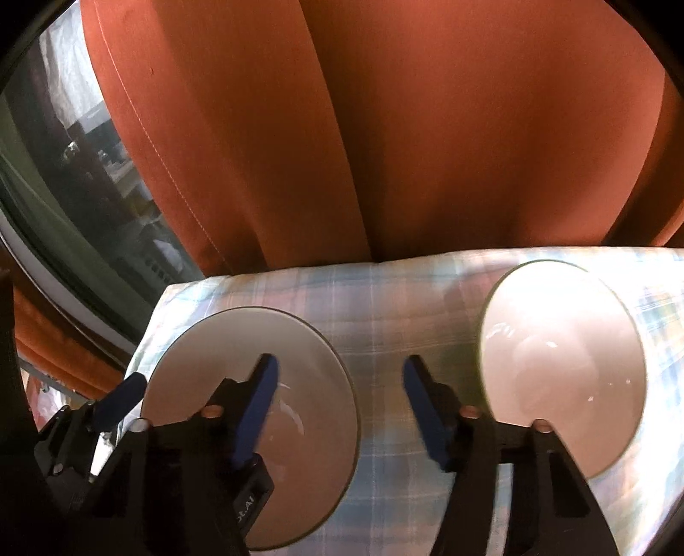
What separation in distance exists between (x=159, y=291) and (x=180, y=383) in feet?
4.00

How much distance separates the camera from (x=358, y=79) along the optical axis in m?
0.10

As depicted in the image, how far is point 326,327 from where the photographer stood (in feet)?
0.65

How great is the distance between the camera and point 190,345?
0.13 meters

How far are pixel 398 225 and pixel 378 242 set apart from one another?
0.91 inches

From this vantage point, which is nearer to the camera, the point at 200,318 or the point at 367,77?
the point at 367,77

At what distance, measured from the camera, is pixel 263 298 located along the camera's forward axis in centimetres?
22.0

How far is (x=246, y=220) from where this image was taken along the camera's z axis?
20.4cm

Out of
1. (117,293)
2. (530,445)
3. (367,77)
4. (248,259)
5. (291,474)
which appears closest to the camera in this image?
(530,445)

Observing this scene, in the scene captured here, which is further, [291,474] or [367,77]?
[291,474]

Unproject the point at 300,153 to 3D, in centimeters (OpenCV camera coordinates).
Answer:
(-2.3, -8.3, 14.0)

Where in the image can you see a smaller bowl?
(564, 364)

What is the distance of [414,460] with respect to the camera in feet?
0.44

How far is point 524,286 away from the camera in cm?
11.6

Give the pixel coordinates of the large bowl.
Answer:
[240,342]

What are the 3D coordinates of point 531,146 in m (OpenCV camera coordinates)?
(0.135, -0.104, 0.128)

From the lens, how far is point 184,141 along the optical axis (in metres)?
0.14

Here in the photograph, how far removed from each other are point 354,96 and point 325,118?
0.02 metres

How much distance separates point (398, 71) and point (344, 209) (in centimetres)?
10.3
